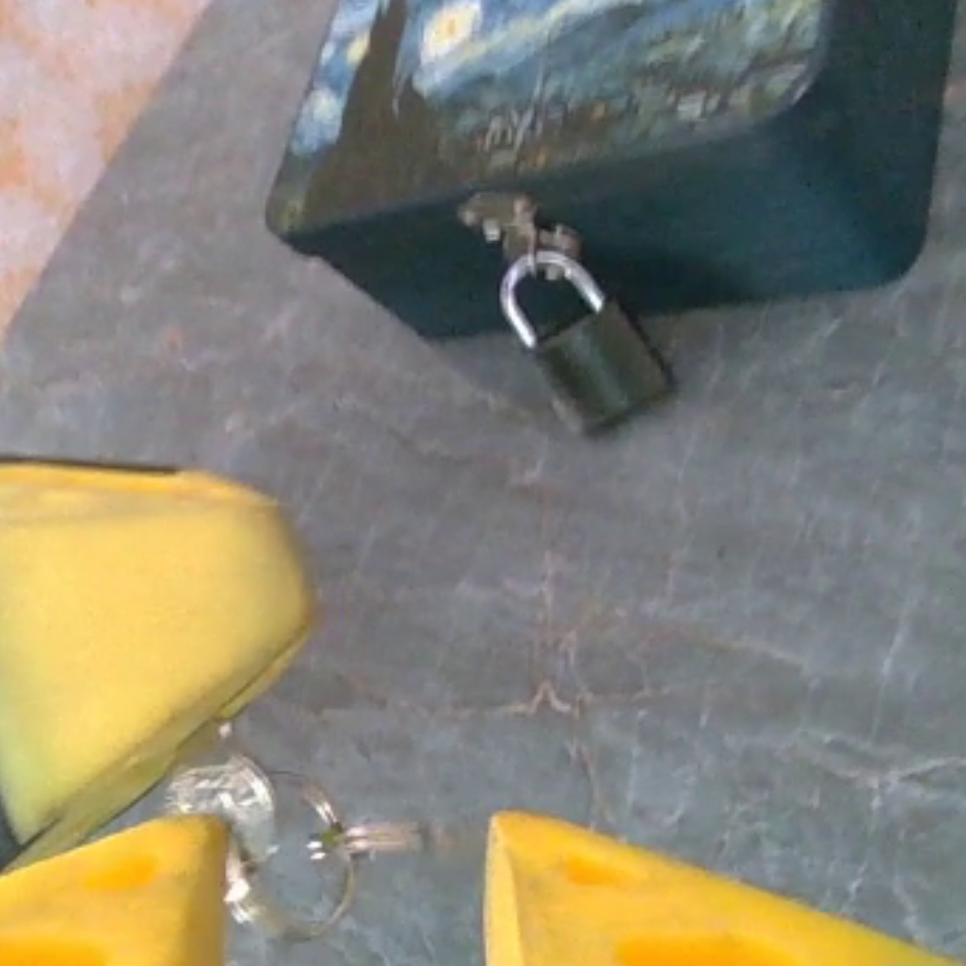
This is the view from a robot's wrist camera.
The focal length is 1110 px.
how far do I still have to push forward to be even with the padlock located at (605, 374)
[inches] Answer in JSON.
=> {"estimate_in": 8.4}
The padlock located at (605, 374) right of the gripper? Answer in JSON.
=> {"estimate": true}
